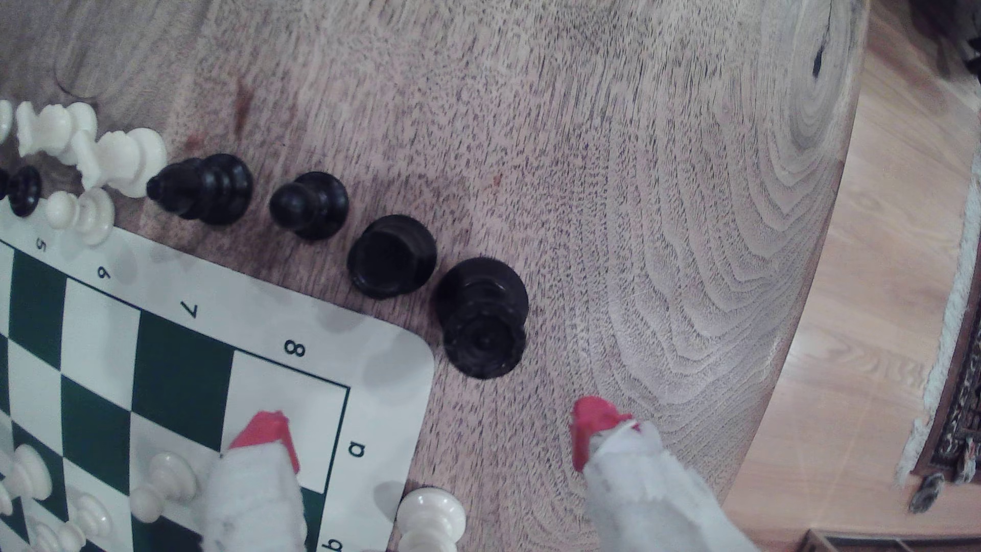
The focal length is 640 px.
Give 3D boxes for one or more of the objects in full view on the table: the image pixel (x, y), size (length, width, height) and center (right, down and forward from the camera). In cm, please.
1. black chess pawn: [395, 255]; [1.8, 1.7, 3.3]; [-2.2, -0.6, 15.3] cm
2. black chess pawn: [313, 206]; [1.8, 1.4, 2.9]; [-4.5, -1.8, 15.3] cm
3. black chess pawn: [216, 189]; [2.0, 1.4, 4.3]; [-7.3, -2.3, 14.5] cm

